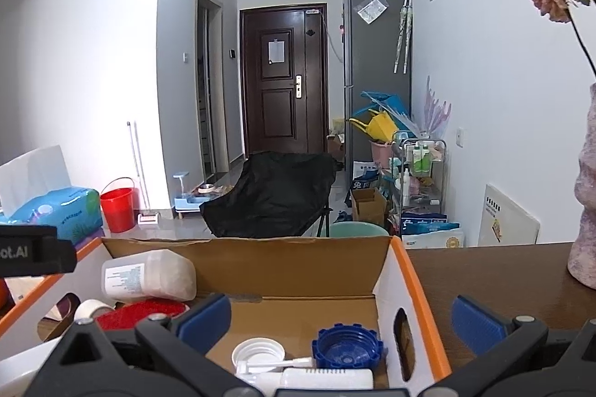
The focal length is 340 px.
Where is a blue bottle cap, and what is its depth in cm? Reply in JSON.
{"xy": [346, 348], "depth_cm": 24.8}
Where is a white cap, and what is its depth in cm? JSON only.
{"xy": [257, 354], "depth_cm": 23.9}
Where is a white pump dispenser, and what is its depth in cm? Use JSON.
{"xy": [315, 375], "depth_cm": 20.6}
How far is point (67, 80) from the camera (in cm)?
201.3
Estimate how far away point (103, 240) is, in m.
0.310
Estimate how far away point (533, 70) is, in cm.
87.2
